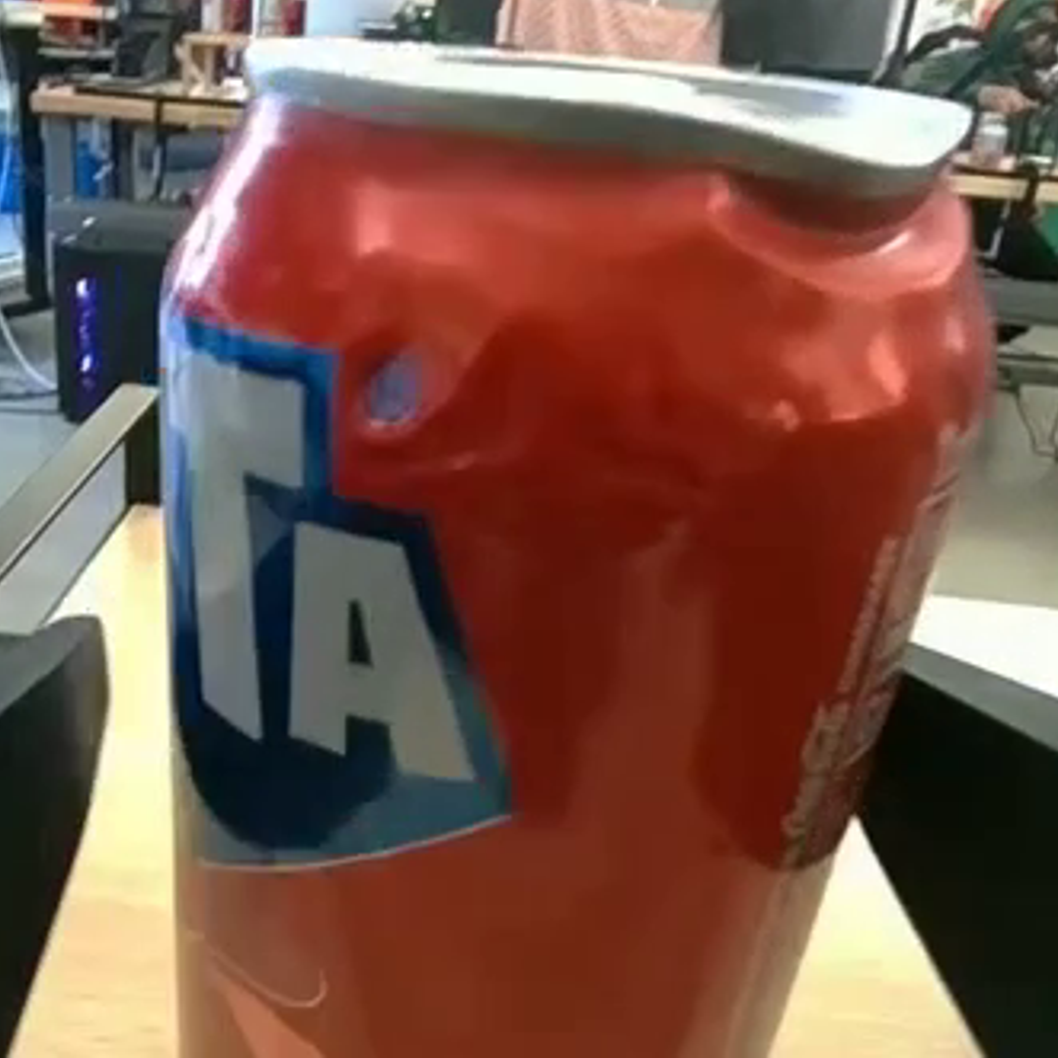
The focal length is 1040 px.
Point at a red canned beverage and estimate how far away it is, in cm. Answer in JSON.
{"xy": [580, 321], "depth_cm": 6.5}
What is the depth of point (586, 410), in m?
0.07
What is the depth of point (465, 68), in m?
0.07
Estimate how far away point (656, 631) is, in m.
0.07
